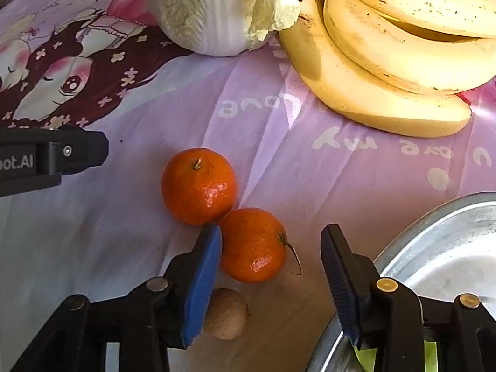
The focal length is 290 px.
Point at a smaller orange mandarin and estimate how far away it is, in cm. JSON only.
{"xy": [251, 244], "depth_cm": 12.3}
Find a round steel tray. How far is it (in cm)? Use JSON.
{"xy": [492, 237], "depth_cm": 14.0}
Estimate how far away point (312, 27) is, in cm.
17.6
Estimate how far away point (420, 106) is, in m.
0.18
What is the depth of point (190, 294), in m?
0.07
